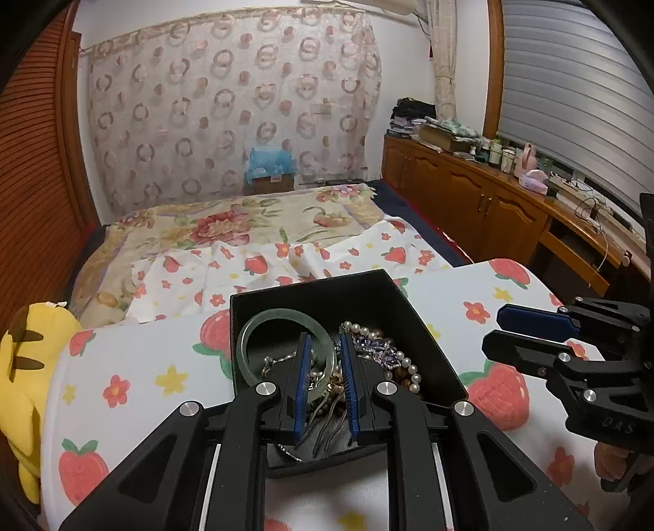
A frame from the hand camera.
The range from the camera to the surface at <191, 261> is 747 mm.
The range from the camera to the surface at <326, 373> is 170 mm.
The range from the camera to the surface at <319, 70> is 1402 mm.
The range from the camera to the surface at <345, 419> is 163 mm.
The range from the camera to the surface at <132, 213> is 968 mm.
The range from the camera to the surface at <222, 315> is 239 mm.
